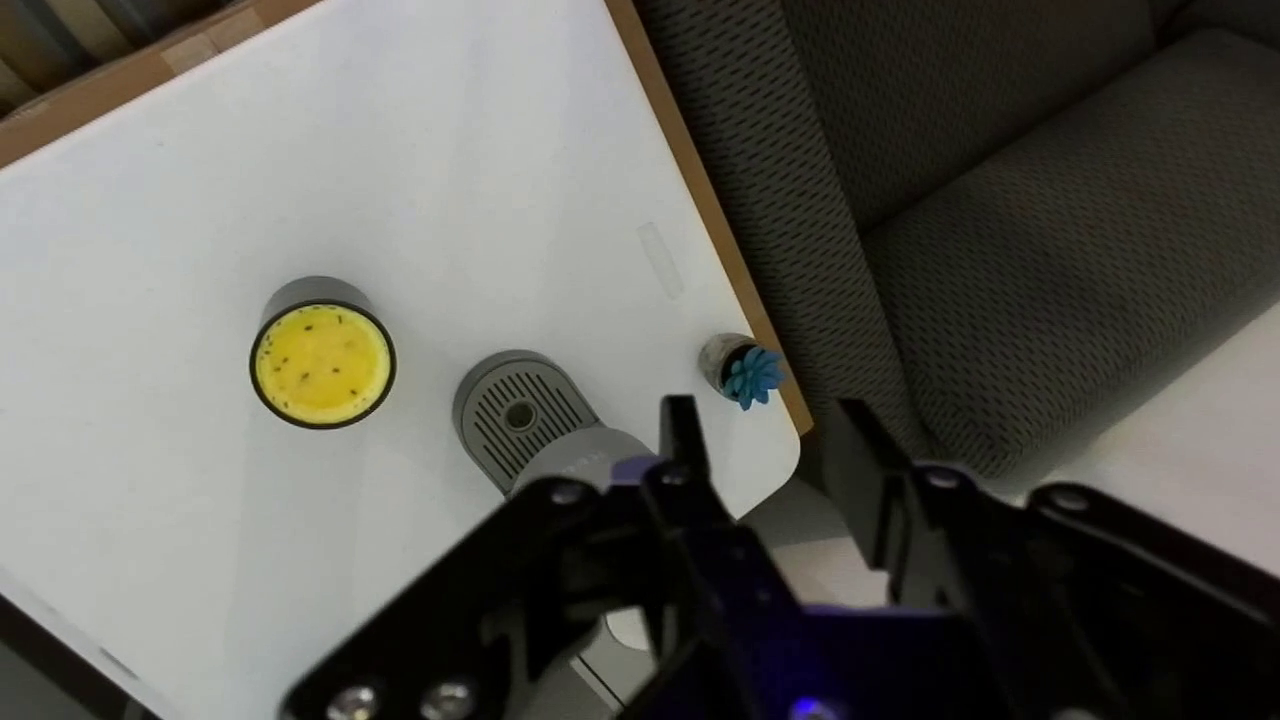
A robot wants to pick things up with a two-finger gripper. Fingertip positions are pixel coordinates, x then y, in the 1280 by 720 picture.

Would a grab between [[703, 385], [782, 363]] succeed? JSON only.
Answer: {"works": true}

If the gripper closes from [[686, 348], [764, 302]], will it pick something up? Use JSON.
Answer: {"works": false, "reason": "misses"}

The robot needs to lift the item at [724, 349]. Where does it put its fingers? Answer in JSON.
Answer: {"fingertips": [[703, 387], [778, 339]]}

